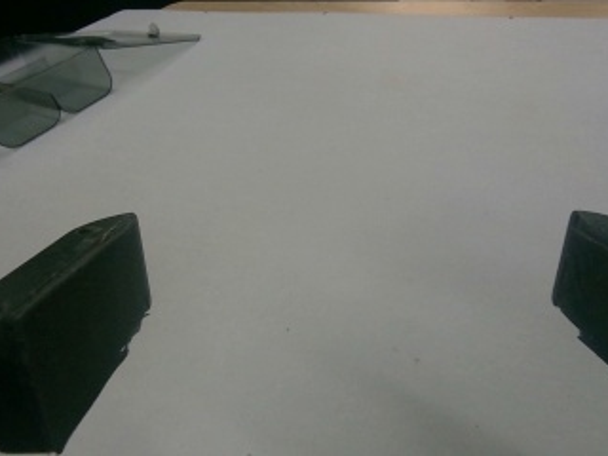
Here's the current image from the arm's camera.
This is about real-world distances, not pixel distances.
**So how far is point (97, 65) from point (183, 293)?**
30.5 centimeters

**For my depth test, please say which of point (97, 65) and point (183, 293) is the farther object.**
point (97, 65)

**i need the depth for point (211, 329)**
18.5 centimeters

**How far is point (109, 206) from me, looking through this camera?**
27.1 centimeters

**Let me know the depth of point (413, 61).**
32.6 centimeters

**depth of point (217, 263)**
21.5 centimeters

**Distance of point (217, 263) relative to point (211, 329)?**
4.0 centimeters

